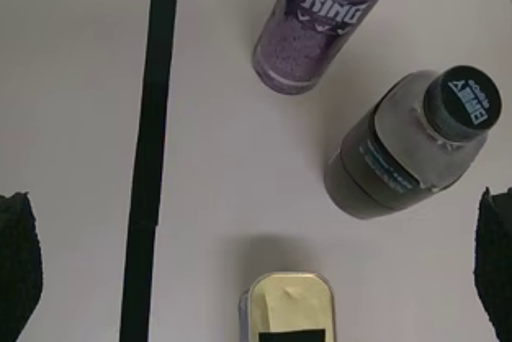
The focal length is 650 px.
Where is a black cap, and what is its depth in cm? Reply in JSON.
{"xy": [460, 102], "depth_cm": 34.4}
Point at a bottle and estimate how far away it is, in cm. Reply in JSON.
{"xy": [417, 143], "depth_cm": 36.7}
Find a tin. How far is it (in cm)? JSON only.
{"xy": [287, 315], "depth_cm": 40.4}
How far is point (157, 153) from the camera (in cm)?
45.7
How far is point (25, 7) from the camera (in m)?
0.461
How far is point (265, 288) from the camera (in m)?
0.404
